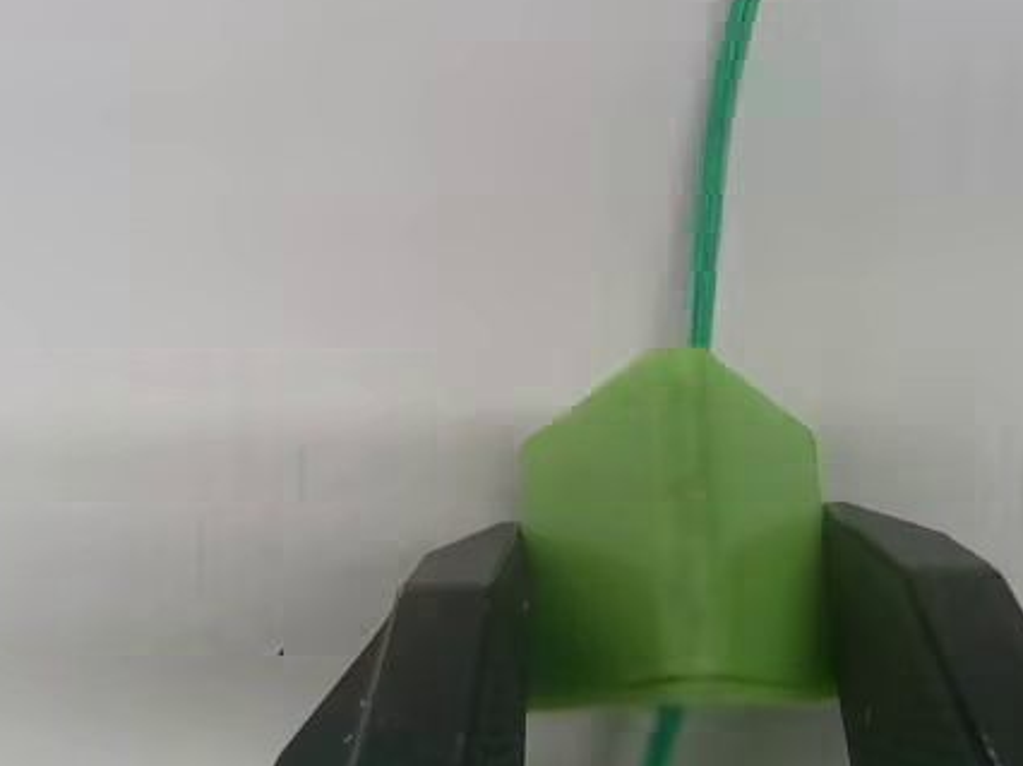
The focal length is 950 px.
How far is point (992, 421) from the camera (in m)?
0.113
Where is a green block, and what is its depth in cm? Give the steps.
Location: (673, 486)
Edges: (666, 351), (682, 701)
Apparent span = sqrt((682 - 666)**2 + (701 - 351)**2) = 350 px
Actual span ~ 3.2 cm
Depth = focal length * actual span / apparent span = 950 * 3.2 / 350 = 8.7 cm
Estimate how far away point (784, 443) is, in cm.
9.5
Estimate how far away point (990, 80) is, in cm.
11.9
